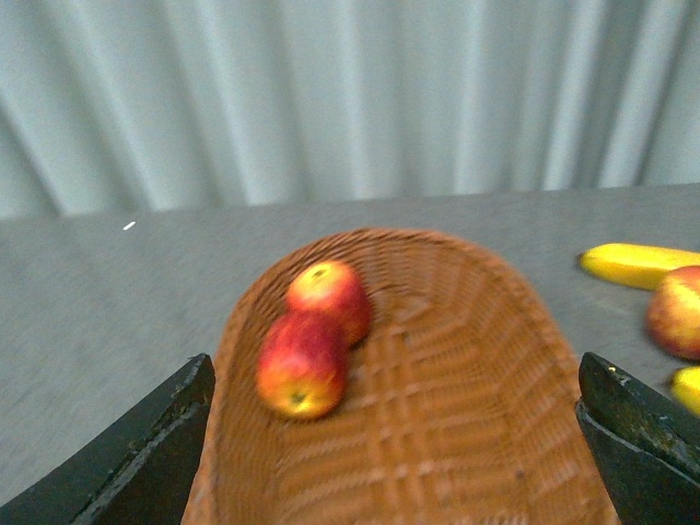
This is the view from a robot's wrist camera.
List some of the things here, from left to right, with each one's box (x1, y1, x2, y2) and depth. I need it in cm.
1. brown wicker basket: [183, 229, 619, 525]; 31.1 cm
2. red apple: [256, 311, 348, 419]; 28.5 cm
3. red apple: [287, 260, 373, 346]; 33.8 cm
4. yellow banana: [579, 243, 700, 290]; 39.2 cm
5. red apple: [645, 266, 700, 360]; 33.0 cm
6. yellow banana: [670, 366, 700, 416]; 29.9 cm

